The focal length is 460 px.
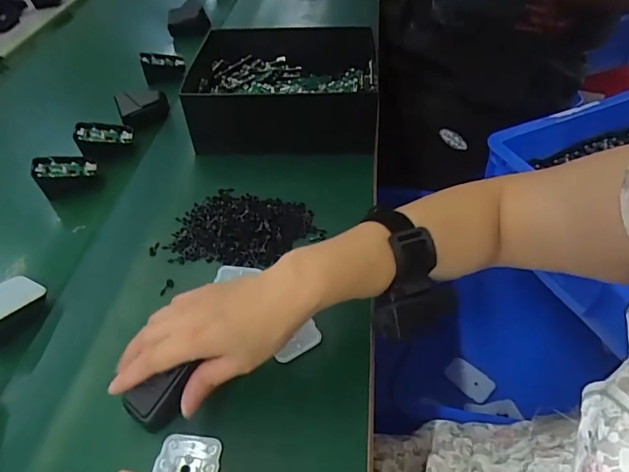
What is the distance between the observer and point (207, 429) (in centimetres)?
34.0

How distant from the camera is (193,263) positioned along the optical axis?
45.5 centimetres

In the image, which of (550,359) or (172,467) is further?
(550,359)

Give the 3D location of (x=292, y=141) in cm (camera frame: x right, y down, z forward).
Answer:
(-2.7, -11.6, 55.6)

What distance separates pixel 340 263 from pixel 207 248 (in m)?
0.180

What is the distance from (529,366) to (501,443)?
0.972 feet

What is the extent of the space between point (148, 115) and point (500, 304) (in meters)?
0.572

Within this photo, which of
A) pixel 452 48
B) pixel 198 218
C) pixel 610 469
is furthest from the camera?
pixel 452 48

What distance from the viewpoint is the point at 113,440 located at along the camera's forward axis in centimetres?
33.8

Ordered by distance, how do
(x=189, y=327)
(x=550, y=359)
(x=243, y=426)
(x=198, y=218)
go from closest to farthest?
(x=189, y=327)
(x=243, y=426)
(x=198, y=218)
(x=550, y=359)

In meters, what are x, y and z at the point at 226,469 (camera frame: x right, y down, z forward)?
(-0.062, 0.164, 0.320)

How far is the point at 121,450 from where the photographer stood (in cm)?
33.3

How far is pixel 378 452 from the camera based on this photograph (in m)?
0.449

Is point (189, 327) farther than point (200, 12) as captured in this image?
No

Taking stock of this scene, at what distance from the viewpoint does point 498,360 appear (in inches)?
26.85

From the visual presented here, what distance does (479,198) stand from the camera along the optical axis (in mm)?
363

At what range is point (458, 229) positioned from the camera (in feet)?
1.175

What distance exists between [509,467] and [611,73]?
3.489 ft

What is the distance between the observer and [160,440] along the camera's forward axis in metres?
0.337

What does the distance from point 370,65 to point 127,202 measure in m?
0.351

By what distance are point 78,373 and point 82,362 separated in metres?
0.011

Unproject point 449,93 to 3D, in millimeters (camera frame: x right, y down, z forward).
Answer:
(240, -255, 813)

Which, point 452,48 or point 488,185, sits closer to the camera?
point 488,185
